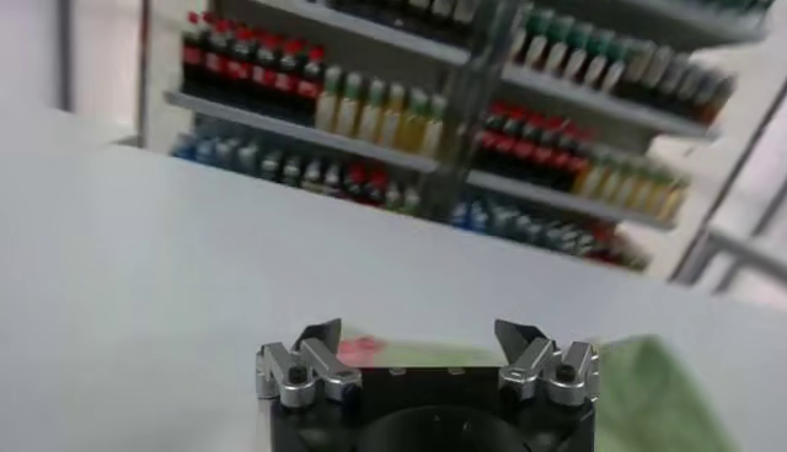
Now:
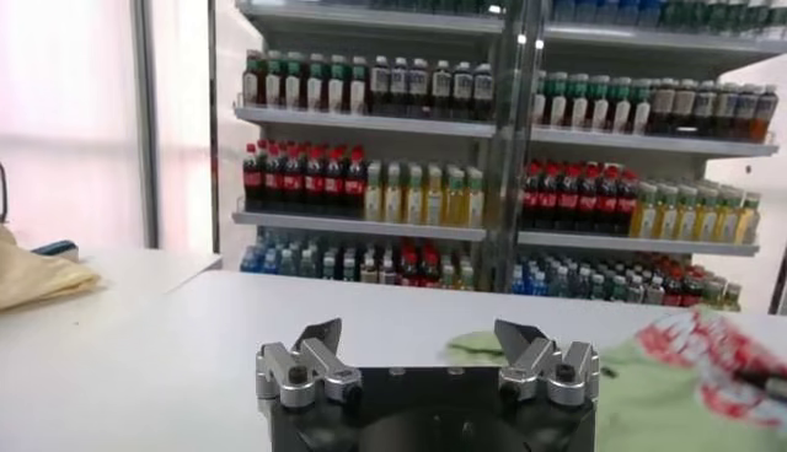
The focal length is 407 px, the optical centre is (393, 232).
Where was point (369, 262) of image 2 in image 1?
[313, 174]
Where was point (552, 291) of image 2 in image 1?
[491, 233]
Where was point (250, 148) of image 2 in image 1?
[192, 17]
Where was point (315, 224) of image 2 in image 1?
[258, 121]
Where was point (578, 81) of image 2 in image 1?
[562, 24]
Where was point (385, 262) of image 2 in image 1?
[329, 177]
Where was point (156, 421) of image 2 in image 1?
[15, 306]
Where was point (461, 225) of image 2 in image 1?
[414, 153]
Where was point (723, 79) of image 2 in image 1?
[694, 57]
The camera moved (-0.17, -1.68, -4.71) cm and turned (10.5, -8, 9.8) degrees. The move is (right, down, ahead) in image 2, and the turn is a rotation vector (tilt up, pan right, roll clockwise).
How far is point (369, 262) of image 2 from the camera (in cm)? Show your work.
Same point in image 1: (313, 174)
Lens distortion: small
Without the rotation = (313, 174) rotated by (-10.5, 8, -9.8) degrees = (369, 258)
Parallax in y = 258 - 262 = -4 px, too small to triangulate
Estimated depth ≈ 149.9 cm
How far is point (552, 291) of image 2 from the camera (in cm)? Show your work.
Same point in image 1: (491, 233)
Lens distortion: small
Without the rotation = (491, 233) rotated by (-10.5, 8, -9.8) degrees = (561, 287)
Parallax in x = 561 - 552 = 9 px, too small to triangulate
Estimated depth ≈ 150.7 cm
